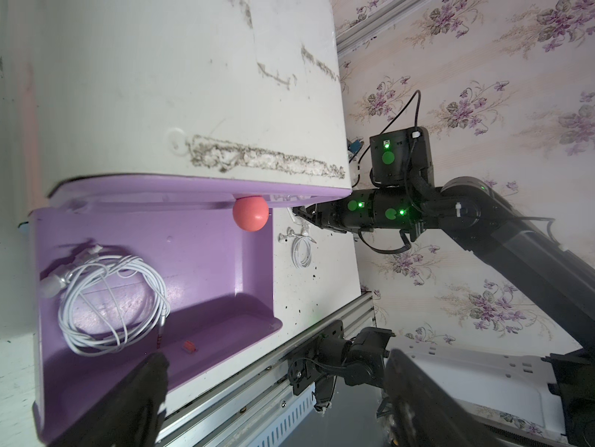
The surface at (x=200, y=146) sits 97 millimetres from the camera.
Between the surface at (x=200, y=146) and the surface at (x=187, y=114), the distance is 12 millimetres.
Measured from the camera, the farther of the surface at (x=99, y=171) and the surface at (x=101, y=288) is the surface at (x=101, y=288).
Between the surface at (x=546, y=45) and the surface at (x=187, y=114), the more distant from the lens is the surface at (x=546, y=45).
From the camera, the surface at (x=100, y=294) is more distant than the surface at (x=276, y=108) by 48 millimetres.
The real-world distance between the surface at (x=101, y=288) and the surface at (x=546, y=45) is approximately 880 millimetres.
